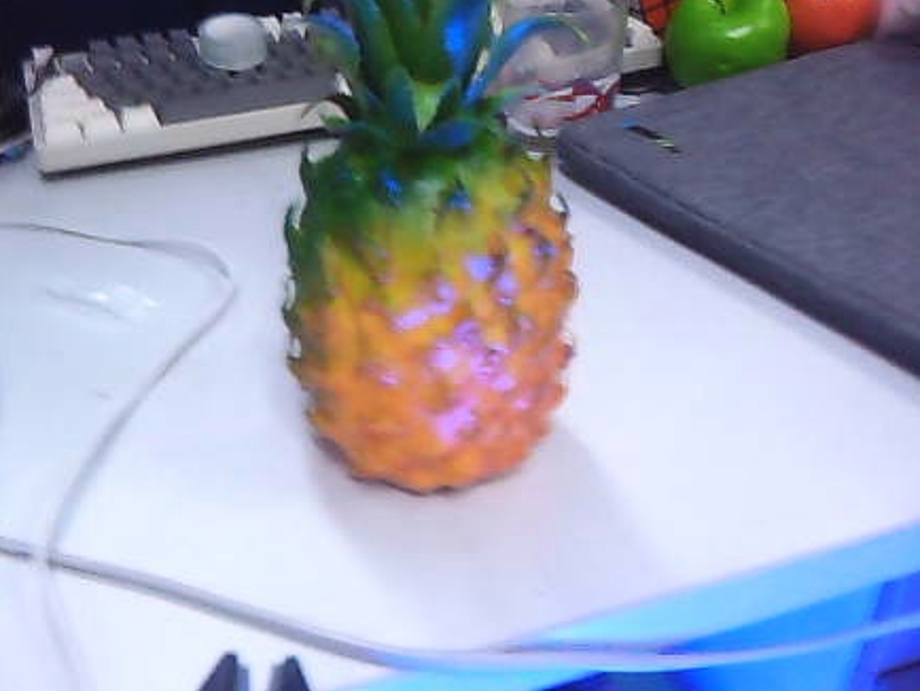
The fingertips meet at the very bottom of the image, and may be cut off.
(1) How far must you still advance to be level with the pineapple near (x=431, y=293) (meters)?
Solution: Approximately 0.192 m.
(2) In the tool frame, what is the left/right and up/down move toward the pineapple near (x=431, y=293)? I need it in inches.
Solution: 1.2 in to the right and 2.6 in down.
